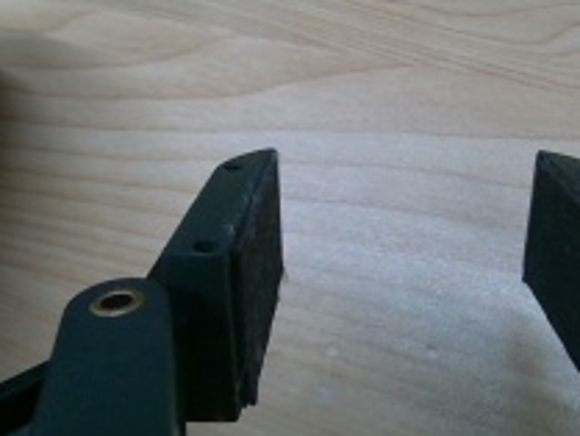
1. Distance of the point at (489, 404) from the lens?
4.5 inches
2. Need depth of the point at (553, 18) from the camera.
6.2 inches
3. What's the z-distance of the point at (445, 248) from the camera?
5.2 inches
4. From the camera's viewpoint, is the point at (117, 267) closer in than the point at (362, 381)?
no
